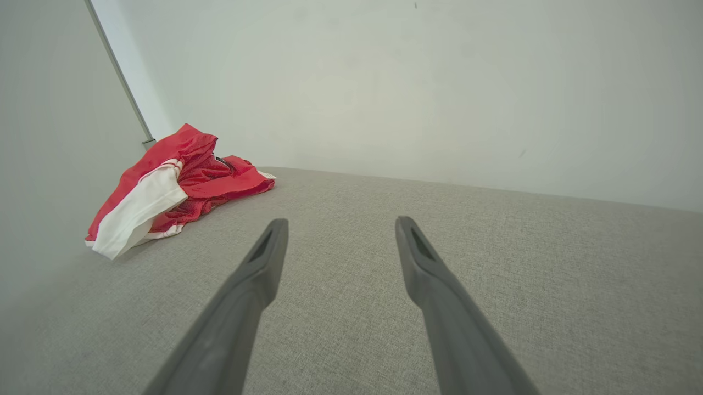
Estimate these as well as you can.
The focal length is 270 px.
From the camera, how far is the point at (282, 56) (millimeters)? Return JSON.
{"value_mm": 612}
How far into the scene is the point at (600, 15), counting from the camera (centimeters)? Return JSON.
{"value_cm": 33.1}
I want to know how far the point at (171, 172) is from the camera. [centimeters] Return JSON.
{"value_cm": 37.2}
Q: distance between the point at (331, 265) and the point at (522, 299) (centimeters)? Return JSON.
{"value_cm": 15.6}
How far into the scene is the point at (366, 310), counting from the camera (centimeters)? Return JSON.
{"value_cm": 20.6}
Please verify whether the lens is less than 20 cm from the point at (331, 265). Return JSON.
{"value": false}
